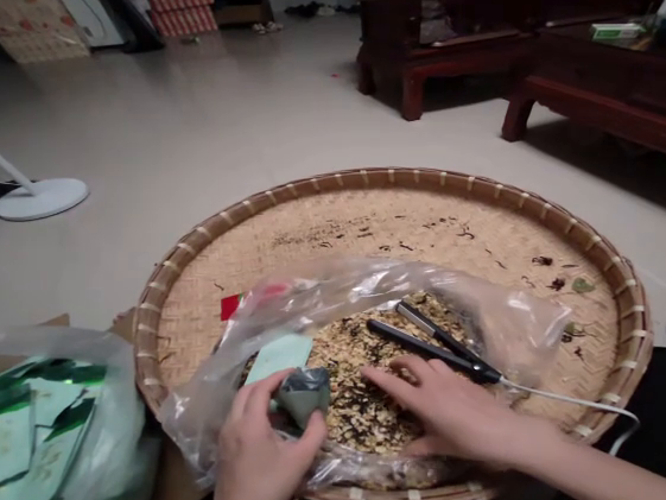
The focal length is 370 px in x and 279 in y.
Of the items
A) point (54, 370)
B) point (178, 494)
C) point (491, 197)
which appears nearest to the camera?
point (178, 494)

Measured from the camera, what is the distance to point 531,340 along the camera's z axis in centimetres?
33.1

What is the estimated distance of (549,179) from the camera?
1.605m

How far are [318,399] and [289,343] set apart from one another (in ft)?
0.473

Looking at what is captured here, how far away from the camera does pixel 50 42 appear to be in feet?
12.300

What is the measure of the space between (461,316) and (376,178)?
42.9 cm

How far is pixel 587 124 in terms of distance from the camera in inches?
59.09

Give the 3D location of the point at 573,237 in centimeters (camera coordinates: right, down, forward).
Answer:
(38.0, -2.5, 55.4)

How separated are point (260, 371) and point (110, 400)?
0.143 m

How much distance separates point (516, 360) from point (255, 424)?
11.30 inches

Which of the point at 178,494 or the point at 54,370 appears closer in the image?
the point at 178,494

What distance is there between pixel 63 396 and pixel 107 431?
6.16 inches

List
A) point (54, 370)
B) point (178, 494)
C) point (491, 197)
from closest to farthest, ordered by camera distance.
point (178, 494), point (54, 370), point (491, 197)

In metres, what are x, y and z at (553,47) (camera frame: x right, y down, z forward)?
(0.846, -1.021, 1.383)

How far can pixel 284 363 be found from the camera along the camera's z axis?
0.431m

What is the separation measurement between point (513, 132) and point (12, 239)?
2.207 meters

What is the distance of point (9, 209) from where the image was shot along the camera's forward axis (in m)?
1.682

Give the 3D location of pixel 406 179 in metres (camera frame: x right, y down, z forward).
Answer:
(0.150, -0.184, 0.737)

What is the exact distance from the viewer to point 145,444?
1.357 ft

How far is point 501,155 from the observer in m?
1.747

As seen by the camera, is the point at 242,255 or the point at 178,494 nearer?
the point at 178,494

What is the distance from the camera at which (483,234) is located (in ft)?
2.079
